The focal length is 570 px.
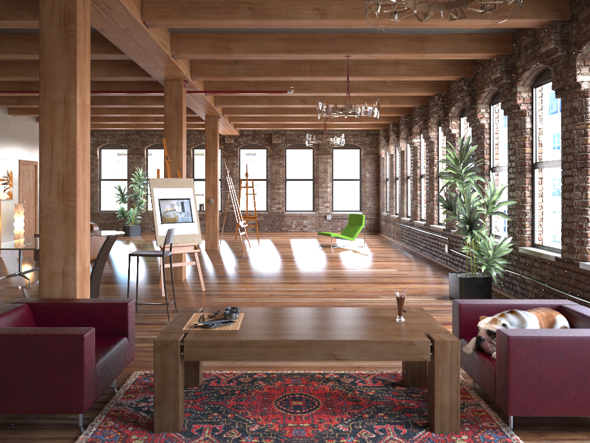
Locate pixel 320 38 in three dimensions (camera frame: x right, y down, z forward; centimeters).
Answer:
(33, -232, 713)

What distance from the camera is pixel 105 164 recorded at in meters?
18.0

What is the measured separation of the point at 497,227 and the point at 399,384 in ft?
16.1

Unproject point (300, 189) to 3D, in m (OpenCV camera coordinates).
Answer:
(0.18, -1.02, 18.08)

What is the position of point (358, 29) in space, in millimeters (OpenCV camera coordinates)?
(790, -2378, 6949)

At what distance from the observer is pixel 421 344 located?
331 cm

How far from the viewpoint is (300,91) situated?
396 inches

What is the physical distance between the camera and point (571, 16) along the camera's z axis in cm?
568

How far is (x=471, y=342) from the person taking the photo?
3799 mm

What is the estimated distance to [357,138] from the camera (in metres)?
17.8

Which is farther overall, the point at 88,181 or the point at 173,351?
the point at 88,181

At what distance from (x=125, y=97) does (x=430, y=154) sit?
6345 mm

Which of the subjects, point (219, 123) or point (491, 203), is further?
point (219, 123)

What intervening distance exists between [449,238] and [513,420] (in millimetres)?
6886

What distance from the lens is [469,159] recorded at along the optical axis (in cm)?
702

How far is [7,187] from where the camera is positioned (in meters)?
12.9

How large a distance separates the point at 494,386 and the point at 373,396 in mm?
829

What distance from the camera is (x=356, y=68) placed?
8600mm

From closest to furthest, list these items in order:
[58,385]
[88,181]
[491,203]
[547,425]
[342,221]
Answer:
[58,385]
[547,425]
[88,181]
[491,203]
[342,221]

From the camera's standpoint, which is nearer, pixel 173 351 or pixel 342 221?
pixel 173 351

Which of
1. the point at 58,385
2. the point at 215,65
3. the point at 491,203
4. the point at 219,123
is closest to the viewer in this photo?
the point at 58,385

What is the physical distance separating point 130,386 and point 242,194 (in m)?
14.1

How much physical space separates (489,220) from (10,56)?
709 cm
